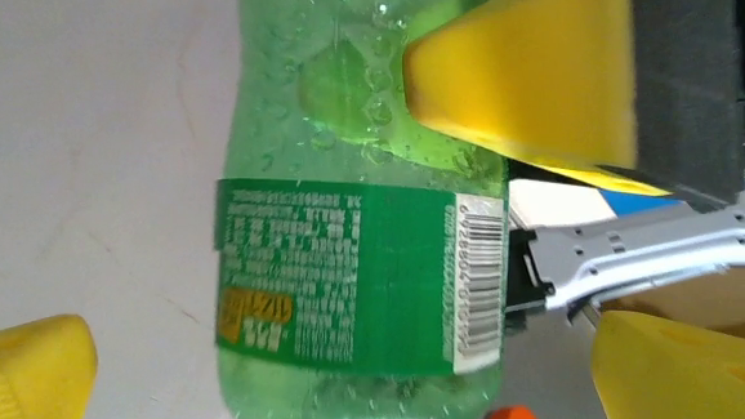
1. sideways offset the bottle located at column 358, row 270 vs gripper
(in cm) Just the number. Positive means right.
+0.3
